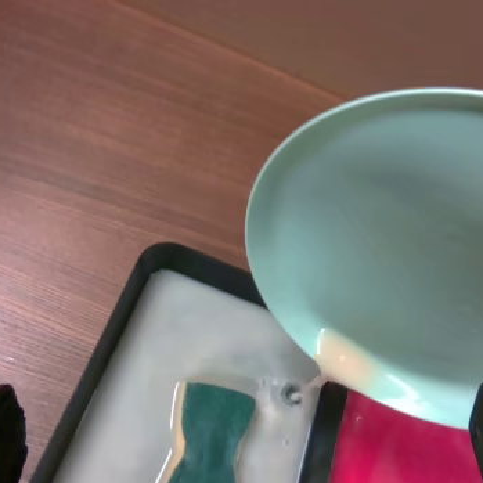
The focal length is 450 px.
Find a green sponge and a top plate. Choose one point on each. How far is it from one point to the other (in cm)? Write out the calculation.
Green sponge: pixel (212, 408), depth ≈ 32.5 cm
Top plate: pixel (467, 229), depth ≈ 18.0 cm
Offset across the image ≈ 16.8 cm
Depth offset = 32.5 - 18.0 = 14.5 cm
Total distance = sqrt(offset across the image^2 + depth offset^2) = sqrt(16.8^2 + 14.5^2) = 22.2 cm
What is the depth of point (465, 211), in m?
0.17
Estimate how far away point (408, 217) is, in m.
0.19
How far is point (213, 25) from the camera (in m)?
0.52
